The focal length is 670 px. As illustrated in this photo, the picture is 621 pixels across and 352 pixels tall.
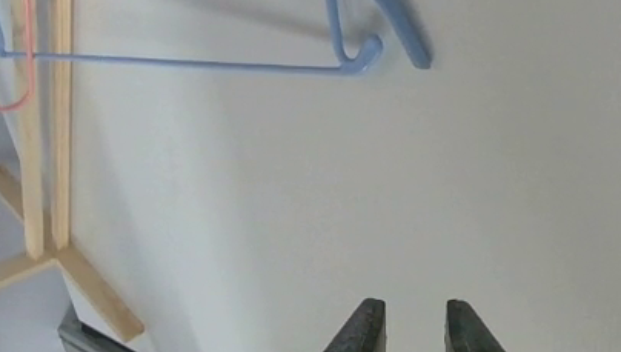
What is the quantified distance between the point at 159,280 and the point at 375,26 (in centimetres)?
39.5

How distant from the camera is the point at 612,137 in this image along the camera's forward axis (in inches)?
10.87

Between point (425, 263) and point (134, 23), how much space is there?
0.934 feet

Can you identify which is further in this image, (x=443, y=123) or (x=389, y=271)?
(x=389, y=271)

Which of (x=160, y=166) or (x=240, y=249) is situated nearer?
(x=240, y=249)

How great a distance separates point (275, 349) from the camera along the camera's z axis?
0.551 metres

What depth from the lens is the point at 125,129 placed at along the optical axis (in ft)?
1.938

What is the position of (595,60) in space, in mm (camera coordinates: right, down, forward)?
(121, -50, 271)

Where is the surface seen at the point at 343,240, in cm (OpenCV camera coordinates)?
(2.2, 4.3, 43.7)

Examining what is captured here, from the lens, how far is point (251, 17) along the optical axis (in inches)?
16.71

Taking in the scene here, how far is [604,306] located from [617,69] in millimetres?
118

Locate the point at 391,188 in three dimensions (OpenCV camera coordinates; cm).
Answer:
(4.8, 0.7, 38.8)

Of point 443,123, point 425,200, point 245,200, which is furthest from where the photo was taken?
point 245,200

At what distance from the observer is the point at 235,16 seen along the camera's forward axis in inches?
17.06

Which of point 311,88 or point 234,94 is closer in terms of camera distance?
point 311,88

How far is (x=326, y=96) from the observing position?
400 millimetres

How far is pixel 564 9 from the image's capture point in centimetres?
27.4

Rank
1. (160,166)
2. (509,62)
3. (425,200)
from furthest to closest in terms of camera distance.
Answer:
(160,166)
(425,200)
(509,62)

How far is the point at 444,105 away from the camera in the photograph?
338mm

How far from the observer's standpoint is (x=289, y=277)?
498 millimetres

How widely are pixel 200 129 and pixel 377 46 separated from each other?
7.70 inches

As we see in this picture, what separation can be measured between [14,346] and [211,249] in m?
0.474
